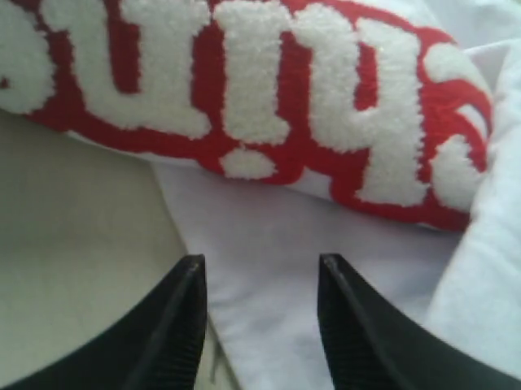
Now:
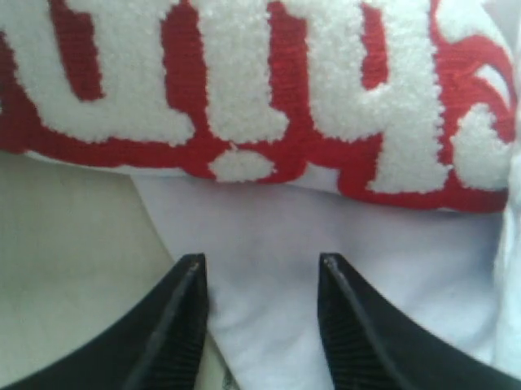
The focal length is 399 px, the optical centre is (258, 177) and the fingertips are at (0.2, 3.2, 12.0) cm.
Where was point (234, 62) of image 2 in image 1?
[248, 75]
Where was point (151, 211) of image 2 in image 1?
[167, 196]
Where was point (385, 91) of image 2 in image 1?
[373, 114]
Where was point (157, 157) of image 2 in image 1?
[177, 148]
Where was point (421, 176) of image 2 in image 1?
[402, 191]
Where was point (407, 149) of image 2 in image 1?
[390, 165]
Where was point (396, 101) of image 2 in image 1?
[382, 123]
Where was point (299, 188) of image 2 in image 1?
[296, 192]
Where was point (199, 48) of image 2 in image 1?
[222, 62]
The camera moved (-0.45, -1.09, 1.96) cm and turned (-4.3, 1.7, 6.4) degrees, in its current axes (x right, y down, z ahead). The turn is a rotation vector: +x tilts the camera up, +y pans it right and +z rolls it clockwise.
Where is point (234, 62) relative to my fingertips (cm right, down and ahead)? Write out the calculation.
Match in image 1: (248, 75)
Lens distortion: small
Corrected for the turn = (248, 75) rotated by (4.3, -1.7, -6.4) degrees = (223, 45)
Parallax in y = 45 - 62 = -17 px
Pixels from centre = 45 - 177 = -132 px
Depth = (focal length * move down - pixels from centre * move ahead) / parallax = (399 * (-1.09) - (-132) * 1.96) / (-17) = (-434.91 - (-258.72)) / (-17) = -176.19 / (-17) = 10.4 cm
Right of the camera = (x - centre x) * depth / focal length = (234 - 258) * 10.4 / 399 = -0.6 cm
Down from the camera = (y - centre y) * depth / focal length = (62 - 177) * 10.4 / 399 = -3.0 cm
From the fingertips = (right, down, depth) - fingertips = (-0.6, -3.0, 10.4) - (0.2, 3.2, 12.0) = (-0.8, -6.2, -1.6) cm
Between the fingers? no
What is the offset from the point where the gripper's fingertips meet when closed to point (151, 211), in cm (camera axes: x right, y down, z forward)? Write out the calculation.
Match in image 1: (167, 196)
Lens distortion: small
Corrected for the turn = (167, 196) rotated by (4.3, -1.7, -6.4) degrees = (156, 177)
Parallax in y = 177 - 211 = -34 px
Pixels from centre = 177 - 177 = 0 px
Depth = (focal length * move down - pixels from centre * move ahead) / parallax = (399 * (-1.09) - 0 * 1.96) / (-34) = (-434.91 - 0) / (-34) = -434.91 / (-34) = 12.8 cm
Right of the camera = (x - centre x) * depth / focal length = (151 - 258) * 12.8 / 399 = -3.4 cm
Down from the camera = (y - centre y) * depth / focal length = (211 - 177) * 12.8 / 399 = 1.1 cm
From the fingertips = (right, down, depth) - fingertips = (-3.4, 1.1, 12.8) - (0.2, 3.2, 12.0) = (-3.6, -2.1, 0.8) cm
Between the fingers? no
